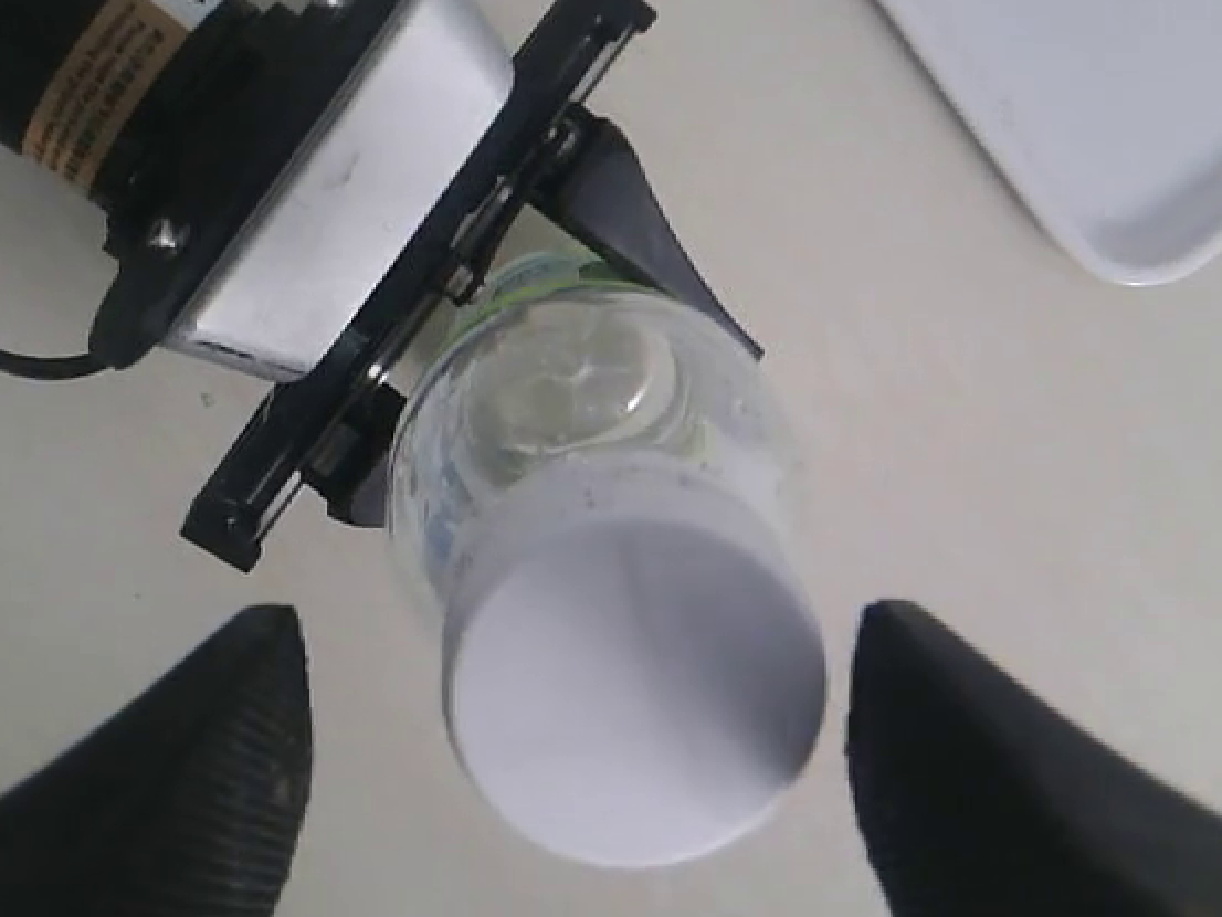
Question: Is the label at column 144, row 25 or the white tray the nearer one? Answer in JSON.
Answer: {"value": "label"}

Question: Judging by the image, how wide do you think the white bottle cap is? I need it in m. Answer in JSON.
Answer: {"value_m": 0.038}

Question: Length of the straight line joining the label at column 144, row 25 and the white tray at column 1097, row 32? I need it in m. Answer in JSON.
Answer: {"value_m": 0.291}

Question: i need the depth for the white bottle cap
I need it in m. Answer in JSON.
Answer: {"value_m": 0.111}

